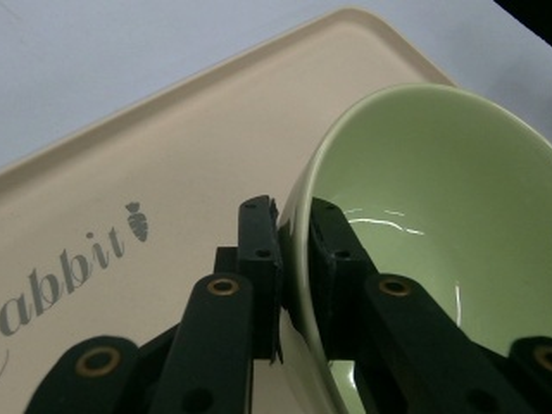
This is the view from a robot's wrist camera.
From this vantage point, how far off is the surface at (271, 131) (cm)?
approximately 22.4 cm
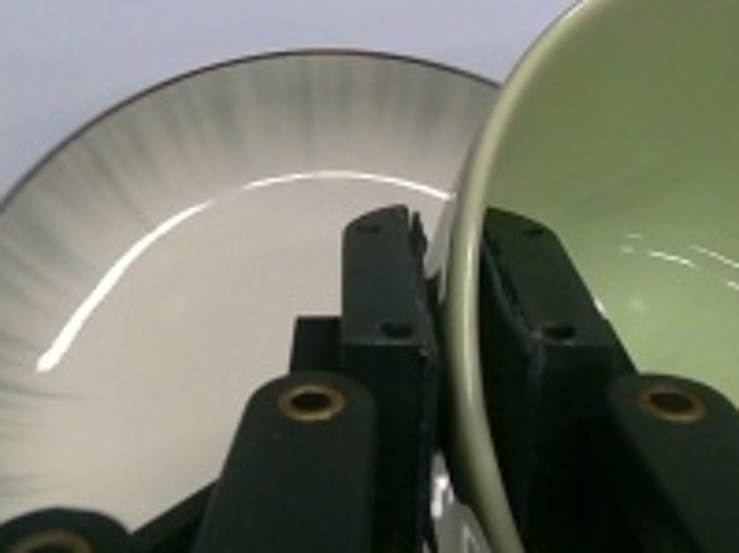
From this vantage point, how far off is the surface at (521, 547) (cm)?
approximately 7.2 cm
